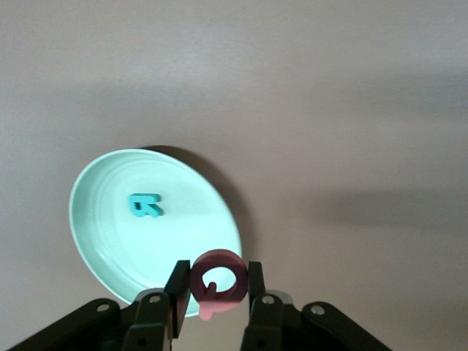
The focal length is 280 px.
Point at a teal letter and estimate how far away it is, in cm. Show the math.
Position in the image: (144, 205)
Opposite edges: (128, 204), (157, 205)
Apparent size = sqrt((157 - 128)^2 + (205 - 204)^2) = 29 px
Real size: about 3.2 cm
Distance from the camera = focal length * real size / apparent size = 280 * 3.2 / 29 = 30.9 cm
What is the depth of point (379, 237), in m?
0.261
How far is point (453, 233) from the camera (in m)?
0.243
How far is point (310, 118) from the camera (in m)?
0.243
